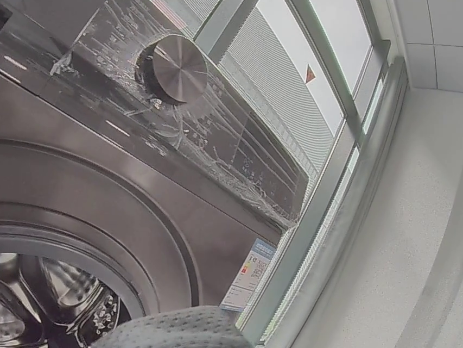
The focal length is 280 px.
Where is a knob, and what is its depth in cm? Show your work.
Location: (171, 64)
Edges: (156, 41), (193, 101)
Size in pixels = sqrt((193 - 156)^2 + (101 - 41)^2) = 70 px
True size ≈ 5.8 cm
Distance from the camera = focal length * true size / size in pixels = 280 * 5.8 / 70 = 23.2 cm
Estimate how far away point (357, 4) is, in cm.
173.3
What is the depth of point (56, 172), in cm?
20.7
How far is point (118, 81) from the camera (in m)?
0.203
